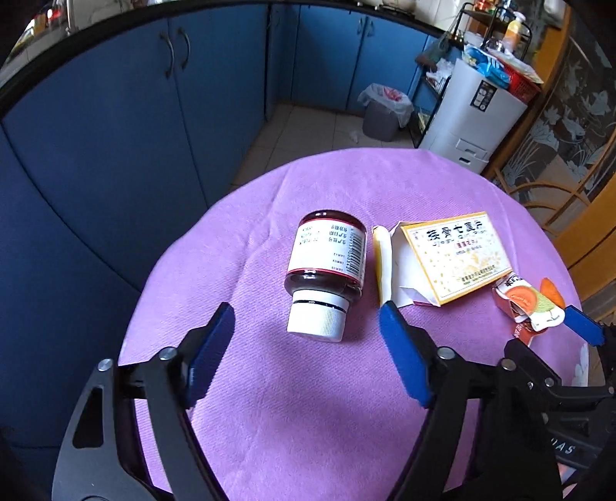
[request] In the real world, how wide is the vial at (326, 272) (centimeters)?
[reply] About 3.9 cm
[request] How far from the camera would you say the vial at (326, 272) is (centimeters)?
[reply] About 11.3 cm
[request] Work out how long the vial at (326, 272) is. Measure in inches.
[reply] About 2.7 in
